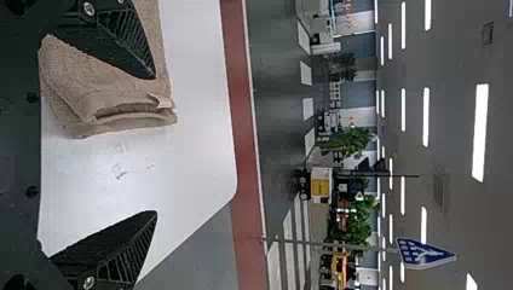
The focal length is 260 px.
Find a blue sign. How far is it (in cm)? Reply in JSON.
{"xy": [422, 256], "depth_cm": 255.7}
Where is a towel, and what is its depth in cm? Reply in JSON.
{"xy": [104, 100], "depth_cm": 23.0}
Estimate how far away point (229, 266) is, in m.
2.511
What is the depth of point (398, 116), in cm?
840.6
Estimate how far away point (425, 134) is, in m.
5.634
